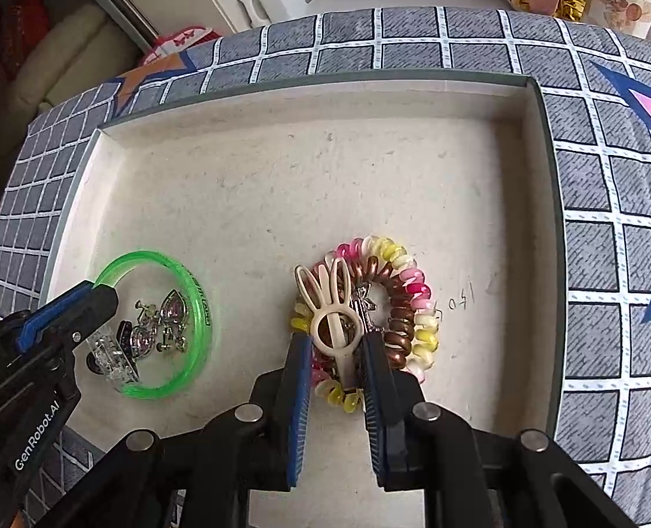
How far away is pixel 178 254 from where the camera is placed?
7.76 inches

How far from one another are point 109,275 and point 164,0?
1.020 meters

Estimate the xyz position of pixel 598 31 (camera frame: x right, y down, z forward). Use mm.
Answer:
(189, -160, 153)

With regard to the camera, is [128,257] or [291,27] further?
[291,27]

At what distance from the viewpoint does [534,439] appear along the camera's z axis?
6.0 cm

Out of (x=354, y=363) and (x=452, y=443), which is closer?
(x=452, y=443)

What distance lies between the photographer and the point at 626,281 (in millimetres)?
123

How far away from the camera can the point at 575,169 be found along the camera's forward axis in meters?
0.144

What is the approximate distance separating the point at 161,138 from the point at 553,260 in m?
0.248

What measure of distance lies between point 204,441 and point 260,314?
0.351ft

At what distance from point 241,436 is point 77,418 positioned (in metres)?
0.218

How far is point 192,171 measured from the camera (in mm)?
212

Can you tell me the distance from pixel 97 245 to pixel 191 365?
0.135 m

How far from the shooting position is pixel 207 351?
0.174 meters

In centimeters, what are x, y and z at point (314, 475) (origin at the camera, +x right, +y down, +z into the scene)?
(-0.5, 9.7, 14.3)

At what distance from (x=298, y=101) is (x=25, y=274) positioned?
0.313m

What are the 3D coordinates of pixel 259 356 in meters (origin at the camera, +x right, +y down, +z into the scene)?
(-0.032, 0.044, 0.165)

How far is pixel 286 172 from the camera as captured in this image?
0.189 metres

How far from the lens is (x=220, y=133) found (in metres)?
0.213

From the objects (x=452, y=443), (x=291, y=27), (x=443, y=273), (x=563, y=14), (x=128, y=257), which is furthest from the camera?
(x=563, y=14)

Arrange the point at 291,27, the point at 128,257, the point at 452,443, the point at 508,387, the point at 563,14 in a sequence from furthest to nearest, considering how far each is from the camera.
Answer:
the point at 563,14, the point at 291,27, the point at 128,257, the point at 508,387, the point at 452,443

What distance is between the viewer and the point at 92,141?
0.218m

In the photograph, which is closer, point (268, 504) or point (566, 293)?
point (566, 293)
